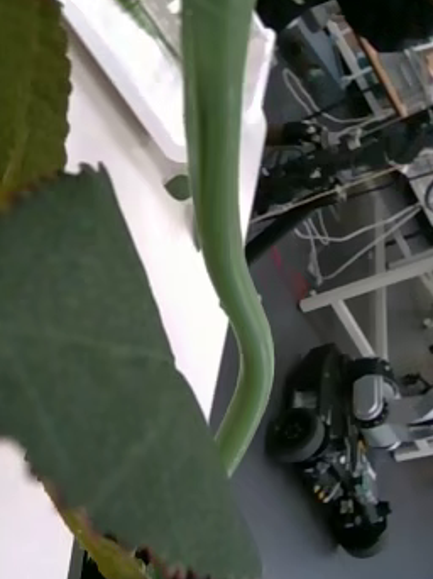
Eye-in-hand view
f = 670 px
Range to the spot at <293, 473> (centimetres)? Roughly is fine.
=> ~244 centimetres
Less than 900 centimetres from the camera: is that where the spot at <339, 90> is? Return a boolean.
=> true
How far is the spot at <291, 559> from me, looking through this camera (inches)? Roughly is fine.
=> ~88 inches
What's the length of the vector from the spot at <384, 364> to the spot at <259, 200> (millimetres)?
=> ~1739 millimetres
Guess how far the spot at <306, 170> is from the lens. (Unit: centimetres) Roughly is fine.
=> ~104 centimetres
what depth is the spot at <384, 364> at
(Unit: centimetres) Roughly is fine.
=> ~266 centimetres
